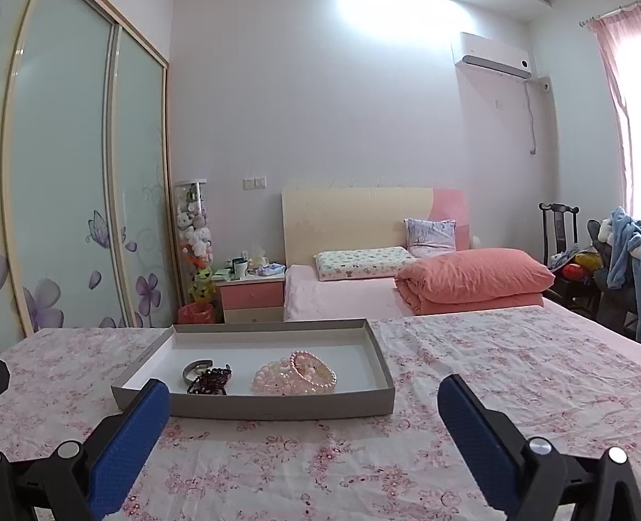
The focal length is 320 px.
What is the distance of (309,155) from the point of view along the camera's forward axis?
236.1 cm

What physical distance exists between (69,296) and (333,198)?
184.0cm

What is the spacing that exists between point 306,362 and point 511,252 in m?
1.404

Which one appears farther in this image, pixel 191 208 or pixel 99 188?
pixel 191 208

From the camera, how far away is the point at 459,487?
194mm

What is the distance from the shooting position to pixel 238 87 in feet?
7.295

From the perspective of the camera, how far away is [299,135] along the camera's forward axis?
233.0cm

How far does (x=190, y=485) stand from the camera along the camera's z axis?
20.6 cm

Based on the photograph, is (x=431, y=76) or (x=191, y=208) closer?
(x=191, y=208)

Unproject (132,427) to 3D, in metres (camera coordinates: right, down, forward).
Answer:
(-0.054, 0.047, 0.072)

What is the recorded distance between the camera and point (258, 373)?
0.381 m

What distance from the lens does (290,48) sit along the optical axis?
2.198 meters

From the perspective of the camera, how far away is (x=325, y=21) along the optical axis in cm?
217.2

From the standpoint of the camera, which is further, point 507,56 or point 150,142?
point 507,56

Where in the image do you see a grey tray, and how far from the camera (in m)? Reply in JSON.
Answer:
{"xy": [253, 408], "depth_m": 0.297}

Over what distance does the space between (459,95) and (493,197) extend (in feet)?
3.095

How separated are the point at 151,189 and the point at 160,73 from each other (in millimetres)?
994

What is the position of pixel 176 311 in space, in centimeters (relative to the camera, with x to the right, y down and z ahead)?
(-110.2, 37.8, 227.9)
